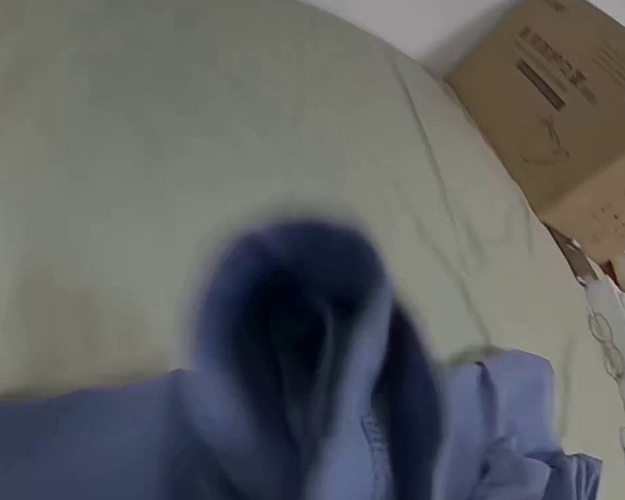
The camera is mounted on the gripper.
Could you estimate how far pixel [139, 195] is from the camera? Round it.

0.23 meters

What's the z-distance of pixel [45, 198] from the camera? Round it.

0.20 meters

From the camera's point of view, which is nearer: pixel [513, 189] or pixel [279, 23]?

pixel [279, 23]

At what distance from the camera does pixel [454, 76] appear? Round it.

1.08 meters

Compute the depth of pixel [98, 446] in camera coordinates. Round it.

0.12 meters

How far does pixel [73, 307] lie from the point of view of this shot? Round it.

0.17 meters

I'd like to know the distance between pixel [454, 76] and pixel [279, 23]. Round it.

0.69 meters

